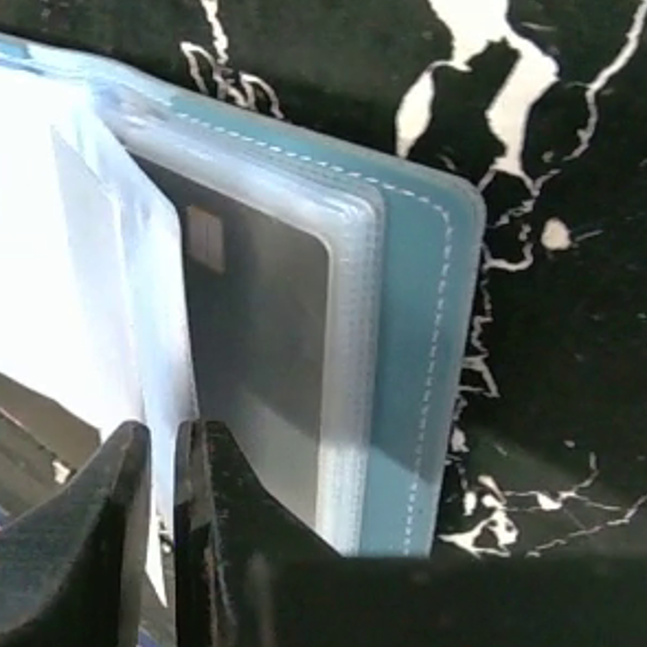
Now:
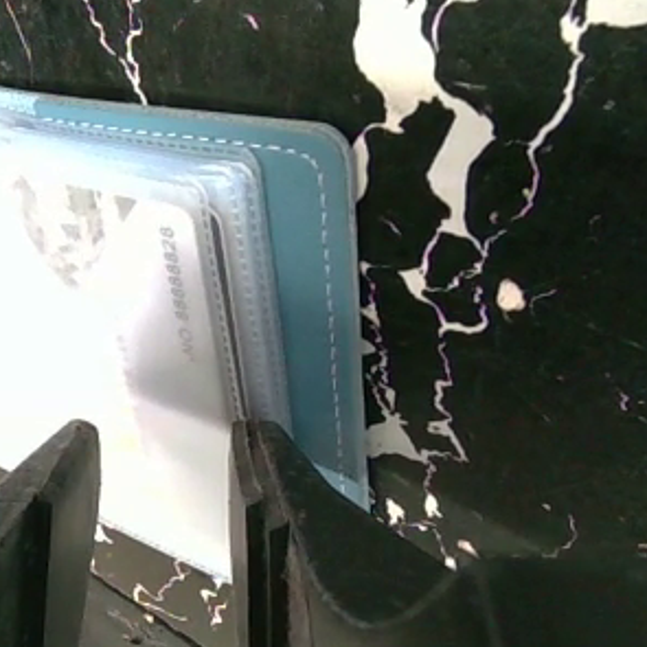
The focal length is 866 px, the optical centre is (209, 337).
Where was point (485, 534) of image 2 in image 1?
[509, 469]
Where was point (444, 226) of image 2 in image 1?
[498, 164]
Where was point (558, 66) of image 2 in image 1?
[625, 11]
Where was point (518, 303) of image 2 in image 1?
[563, 242]
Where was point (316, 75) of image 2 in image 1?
[390, 12]
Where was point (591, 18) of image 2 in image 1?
out of view
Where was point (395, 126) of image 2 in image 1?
[462, 64]
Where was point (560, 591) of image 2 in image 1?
on the gripper
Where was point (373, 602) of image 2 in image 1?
on the gripper
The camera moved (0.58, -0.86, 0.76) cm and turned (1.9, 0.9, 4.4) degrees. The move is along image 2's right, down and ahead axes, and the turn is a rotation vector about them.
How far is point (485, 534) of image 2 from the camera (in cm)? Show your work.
In image 1: (509, 469)
Lens distortion: small
With the camera's turn undone = (509, 469) rotated by (-1.9, -0.9, -4.4) degrees = (506, 475)
Disparity in y = 475 - 534 = -59 px
Pixels from centre = 475 - 337 = 138 px
Depth = (focal length × move down - pixels from centre × move ahead) / disparity = (866 × (-0.86) - 138 × 0.76) / (-59) = (-744.76 - 104.88) / (-59) = -849.64 / (-59) = 14.4 cm
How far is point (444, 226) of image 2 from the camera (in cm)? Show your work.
In image 1: (498, 164)
Lens distortion: small
With the camera's turn undone = (498, 164) rotated by (-1.9, -0.9, -4.4) degrees = (468, 174)
Disparity in y = 174 - 226 = -52 px
Pixels from centre = 174 - 337 = -163 px
Depth = (focal length × move down - pixels from centre × move ahead) / disparity = (866 × (-0.86) - (-163) × 0.76) / (-52) = (-744.76 - (-123.88)) / (-52) = -620.88 / (-52) = 11.9 cm
